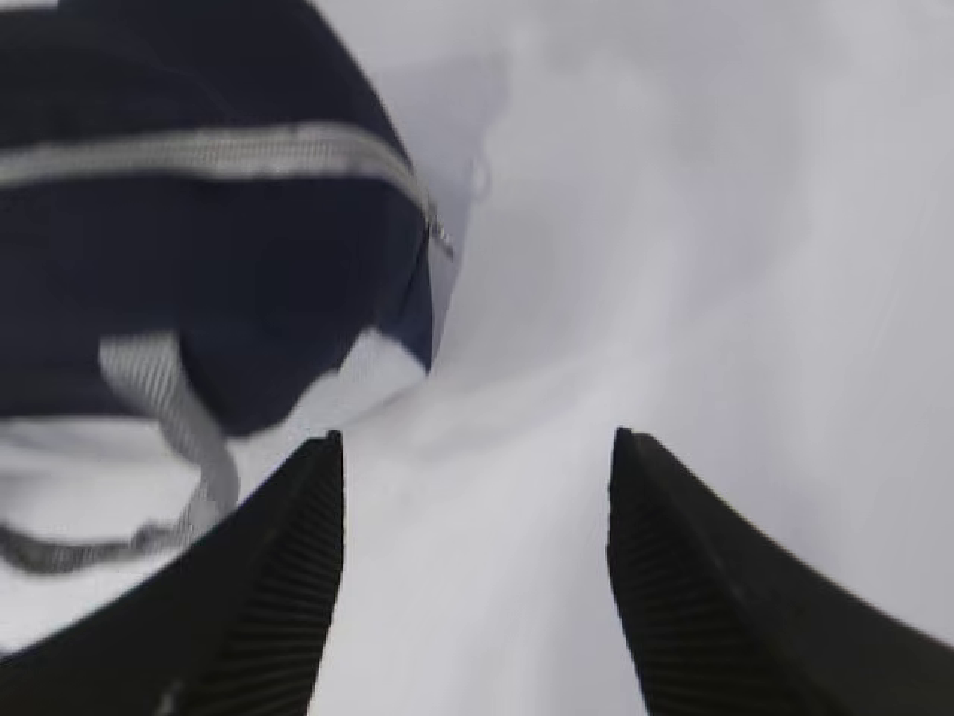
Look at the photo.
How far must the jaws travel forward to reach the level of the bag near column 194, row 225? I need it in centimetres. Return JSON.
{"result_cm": 6.7}
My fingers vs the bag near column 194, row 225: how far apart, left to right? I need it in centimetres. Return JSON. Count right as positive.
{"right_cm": -6.3}
